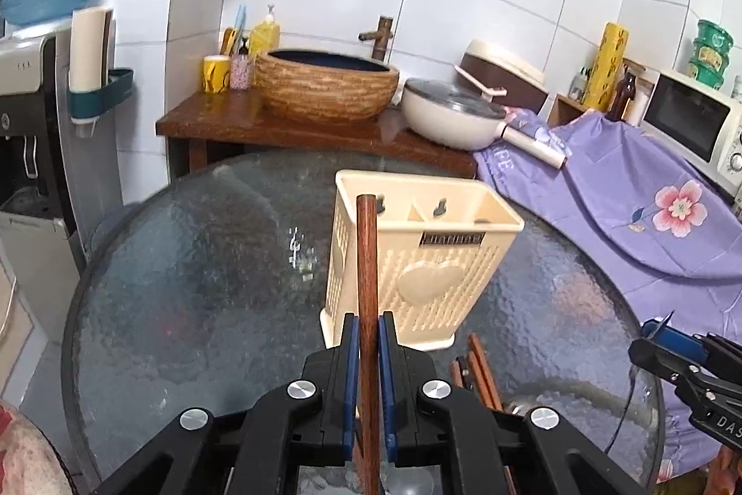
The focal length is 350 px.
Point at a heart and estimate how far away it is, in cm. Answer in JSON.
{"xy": [423, 282], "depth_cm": 26.6}
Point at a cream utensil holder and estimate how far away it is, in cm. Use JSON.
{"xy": [445, 233], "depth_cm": 24.0}
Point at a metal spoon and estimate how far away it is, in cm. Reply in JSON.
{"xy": [410, 487], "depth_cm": 21.6}
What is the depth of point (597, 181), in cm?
82.7
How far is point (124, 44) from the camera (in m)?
0.607
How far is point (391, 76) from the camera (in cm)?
80.2
